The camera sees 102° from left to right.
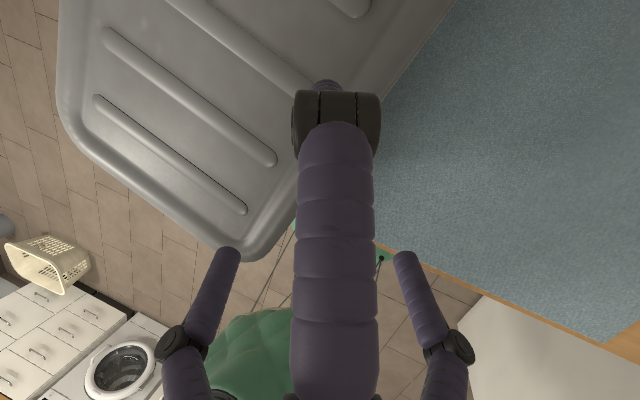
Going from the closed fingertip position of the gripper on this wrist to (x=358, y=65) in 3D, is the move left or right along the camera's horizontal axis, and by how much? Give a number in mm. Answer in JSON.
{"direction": "right", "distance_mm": 27}

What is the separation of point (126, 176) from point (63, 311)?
3031 mm

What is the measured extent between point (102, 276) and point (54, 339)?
1.786ft

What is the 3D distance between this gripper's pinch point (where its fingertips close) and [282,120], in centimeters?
11.2

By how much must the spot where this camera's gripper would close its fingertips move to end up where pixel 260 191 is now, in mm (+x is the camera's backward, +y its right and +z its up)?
(-114, -56, 16)

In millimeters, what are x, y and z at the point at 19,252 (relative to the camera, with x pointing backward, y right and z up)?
(-2285, -2633, -460)

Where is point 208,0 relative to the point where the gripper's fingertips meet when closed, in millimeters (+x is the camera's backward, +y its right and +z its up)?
(-59, -81, 153)

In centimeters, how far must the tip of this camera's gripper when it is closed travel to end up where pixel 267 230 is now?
13.7

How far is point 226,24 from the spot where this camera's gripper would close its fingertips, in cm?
16.4

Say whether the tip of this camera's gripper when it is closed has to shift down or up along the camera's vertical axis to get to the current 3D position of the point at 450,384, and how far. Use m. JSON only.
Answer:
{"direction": "down", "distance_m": 0.055}

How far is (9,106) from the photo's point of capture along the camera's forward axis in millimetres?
1876

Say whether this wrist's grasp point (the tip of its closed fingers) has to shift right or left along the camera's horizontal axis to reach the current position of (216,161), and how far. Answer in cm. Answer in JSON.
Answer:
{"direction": "left", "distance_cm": 9.7}

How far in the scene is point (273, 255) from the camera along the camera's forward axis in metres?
1.74

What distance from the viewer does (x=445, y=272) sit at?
0.47 meters

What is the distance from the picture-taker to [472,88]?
34.5 cm

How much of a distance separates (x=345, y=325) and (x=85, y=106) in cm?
34.8

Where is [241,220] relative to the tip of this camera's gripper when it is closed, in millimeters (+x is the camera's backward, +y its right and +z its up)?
(-135, -80, -13)

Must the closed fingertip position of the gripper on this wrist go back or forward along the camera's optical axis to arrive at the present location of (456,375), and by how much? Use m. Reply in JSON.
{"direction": "back", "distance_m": 0.037}

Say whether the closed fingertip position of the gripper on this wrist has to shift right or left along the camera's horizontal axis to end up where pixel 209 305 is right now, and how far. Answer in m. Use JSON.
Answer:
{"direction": "left", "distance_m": 0.048}

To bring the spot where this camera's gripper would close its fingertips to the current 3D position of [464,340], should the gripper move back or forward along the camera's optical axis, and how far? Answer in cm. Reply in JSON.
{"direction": "back", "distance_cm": 2.2}
